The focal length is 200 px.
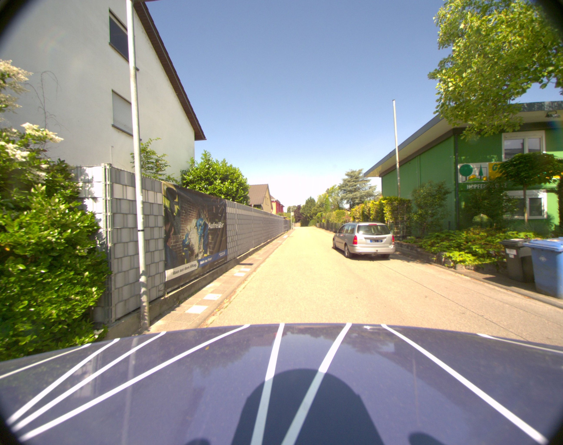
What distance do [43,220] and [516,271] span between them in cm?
801

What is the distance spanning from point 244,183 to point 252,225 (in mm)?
4997

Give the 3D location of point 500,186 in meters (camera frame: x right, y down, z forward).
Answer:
(9.35, -1.64, 8.50)

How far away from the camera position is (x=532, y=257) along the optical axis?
3945 mm

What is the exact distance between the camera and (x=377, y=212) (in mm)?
12219

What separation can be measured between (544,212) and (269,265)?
13131mm

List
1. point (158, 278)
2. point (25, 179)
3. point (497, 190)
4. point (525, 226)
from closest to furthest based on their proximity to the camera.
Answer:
point (25, 179)
point (158, 278)
point (497, 190)
point (525, 226)

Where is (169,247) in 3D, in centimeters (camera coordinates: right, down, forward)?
(-211, 42, 369)

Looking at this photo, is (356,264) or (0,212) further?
(356,264)

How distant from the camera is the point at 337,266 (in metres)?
7.92

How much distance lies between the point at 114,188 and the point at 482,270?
8752mm

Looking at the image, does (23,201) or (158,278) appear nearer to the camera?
(23,201)

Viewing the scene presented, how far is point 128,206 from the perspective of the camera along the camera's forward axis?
2.84 m

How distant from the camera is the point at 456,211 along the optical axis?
9739 millimetres

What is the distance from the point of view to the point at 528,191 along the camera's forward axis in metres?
8.39

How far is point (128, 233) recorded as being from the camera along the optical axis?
2859 mm

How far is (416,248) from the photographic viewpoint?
28.0 feet

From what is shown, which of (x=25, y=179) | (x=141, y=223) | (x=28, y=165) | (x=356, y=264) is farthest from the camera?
(x=356, y=264)

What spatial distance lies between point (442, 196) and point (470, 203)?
4.01 ft

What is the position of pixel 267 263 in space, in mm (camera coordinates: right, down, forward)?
(-641, 1661, 8570)

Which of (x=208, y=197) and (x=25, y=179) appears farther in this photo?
(x=208, y=197)

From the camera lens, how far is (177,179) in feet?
34.2

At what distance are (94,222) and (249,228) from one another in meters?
6.95
